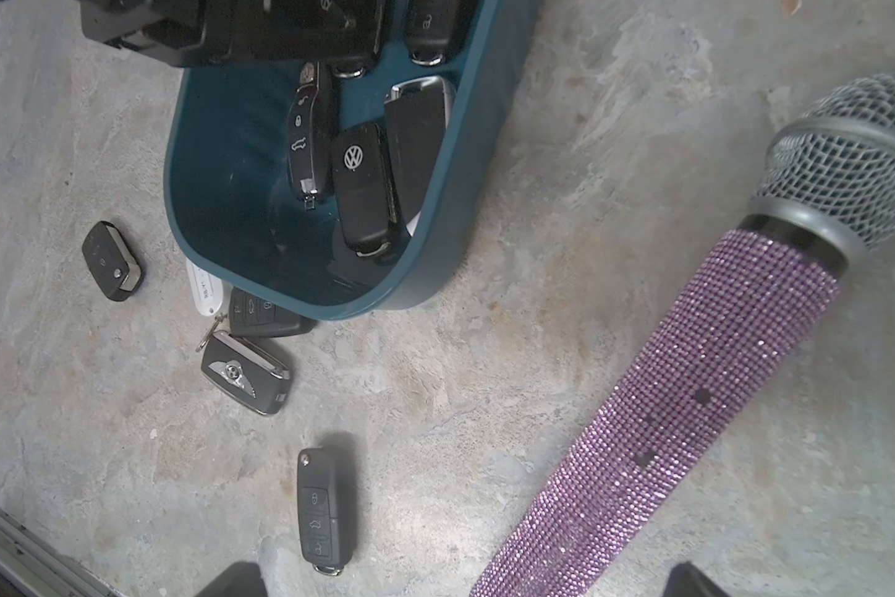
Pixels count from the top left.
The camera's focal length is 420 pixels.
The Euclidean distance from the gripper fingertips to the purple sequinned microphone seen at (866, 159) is 160 mm.
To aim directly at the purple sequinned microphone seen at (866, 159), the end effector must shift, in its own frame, up.
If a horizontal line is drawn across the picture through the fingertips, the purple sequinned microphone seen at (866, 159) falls above it.
